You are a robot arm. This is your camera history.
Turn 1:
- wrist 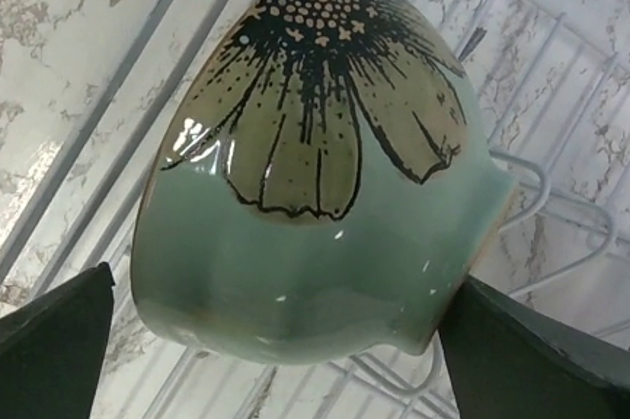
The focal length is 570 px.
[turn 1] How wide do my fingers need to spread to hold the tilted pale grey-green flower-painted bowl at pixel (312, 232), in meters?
Somewhere near 0.074 metres.
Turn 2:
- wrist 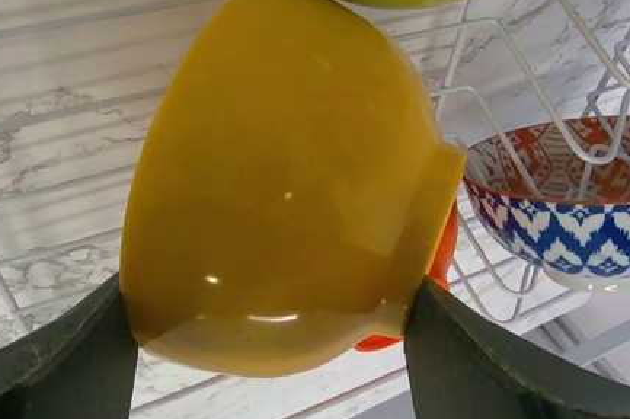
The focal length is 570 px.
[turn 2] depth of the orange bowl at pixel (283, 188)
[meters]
Depth: 0.115 metres.
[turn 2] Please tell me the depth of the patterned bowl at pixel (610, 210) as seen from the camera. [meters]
0.196 metres from the camera.
